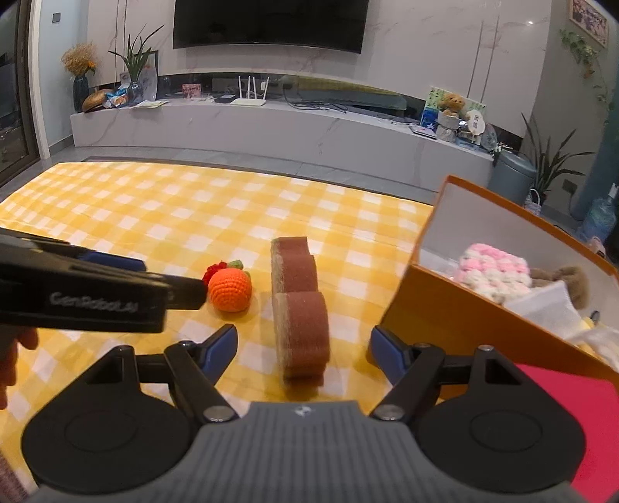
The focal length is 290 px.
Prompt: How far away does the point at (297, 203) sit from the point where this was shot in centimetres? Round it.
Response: 44 centimeters

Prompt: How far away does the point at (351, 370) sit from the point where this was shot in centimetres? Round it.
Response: 24 centimeters

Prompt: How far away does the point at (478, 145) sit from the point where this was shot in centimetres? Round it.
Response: 145 centimeters

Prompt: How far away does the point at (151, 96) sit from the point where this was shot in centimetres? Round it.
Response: 167 centimeters

